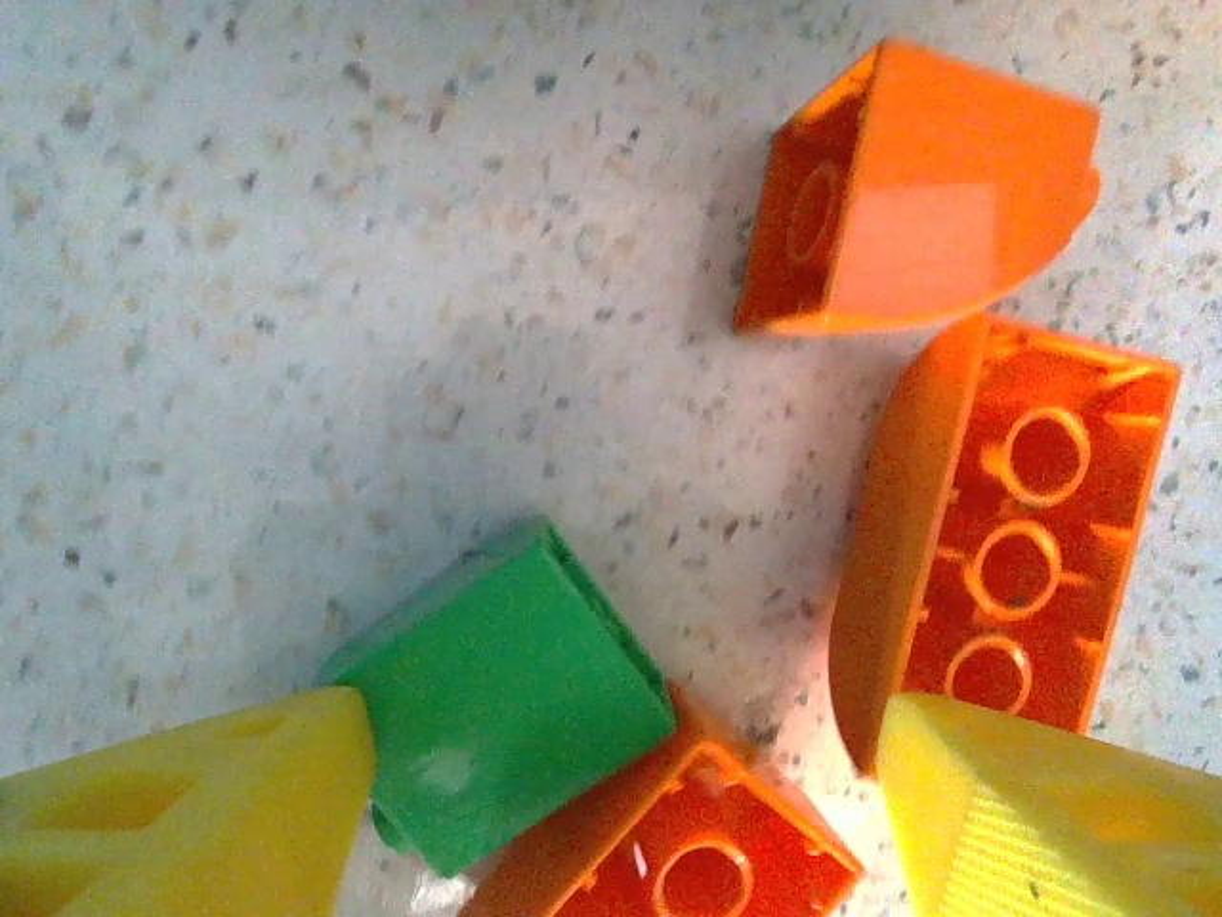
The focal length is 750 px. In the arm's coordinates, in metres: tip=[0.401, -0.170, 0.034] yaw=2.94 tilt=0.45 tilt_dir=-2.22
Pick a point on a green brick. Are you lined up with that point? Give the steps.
Green brick: pixel (501, 694)
Spot straight below the gripper: (615, 718)
Gap right in the picture ≈ -0.015 m
Gap up in the picture ≈ 0.003 m
Picture right, in the arm's axes = (cos(yaw), sin(yaw)) = (cos(2.94), sin(2.94)) = (-0.980, 0.200)
Picture up, in the arm's axes = (-sin(yaw), cos(yaw)) = (-0.200, -0.980)
Move = gap right × picture right + gap up × picture up = -0.015 × (-0.980, 0.200) + 0.003 × (-0.200, -0.980) = (0.014, -0.006) m
New position = tip + move = (0.401, -0.170) + (0.014, -0.006) = (0.415, -0.176) m
Length of the move = √(0.014² + (-0.006)²) = 0.015 m
Lined up (within 0.02 m)? 0.015 < 0.02, so yes
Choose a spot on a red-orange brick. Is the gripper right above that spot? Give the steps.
Red-orange brick: pixel (673, 866)
Spot straight below the gripper: (615, 718)
Gap right in the picture ≈ 0.008 m
Gap up in the picture ≈ -0.022 m
Picture right, in the arm's axes = (cos(yaw), sin(yaw)) = (cos(2.94), sin(2.94)) = (-0.980, 0.200)
Picture up, in the arm's axes = (-sin(yaw), cos(yaw)) = (-0.200, -0.980)
Move = gap right × picture right + gap up × picture up = 0.008 × (-0.980, 0.200) + (-0.022) × (-0.200, -0.980) = (-0.003, 0.023) m
New position = tip + move = (0.401, -0.170) + (-0.003, 0.023) = (0.398, -0.147) m
Length of the move = √((-0.003)² + 0.023²) = 0.023 m
Lined up (within 0.02 m)? 0.023 ≥ 0.02, so no
